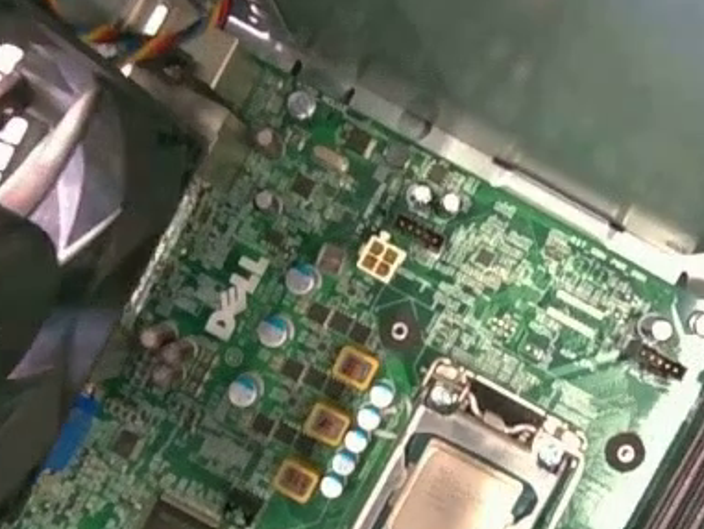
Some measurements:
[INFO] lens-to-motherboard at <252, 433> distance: 21.4cm
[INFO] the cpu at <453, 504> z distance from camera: 20.2cm
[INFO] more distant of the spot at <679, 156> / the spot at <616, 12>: the spot at <679, 156>
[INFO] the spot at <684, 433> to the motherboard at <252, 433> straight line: 12.7cm
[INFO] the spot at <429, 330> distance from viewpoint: 21.1cm
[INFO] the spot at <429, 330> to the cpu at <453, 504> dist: 5.0cm
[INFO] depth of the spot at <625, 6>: 9.8cm
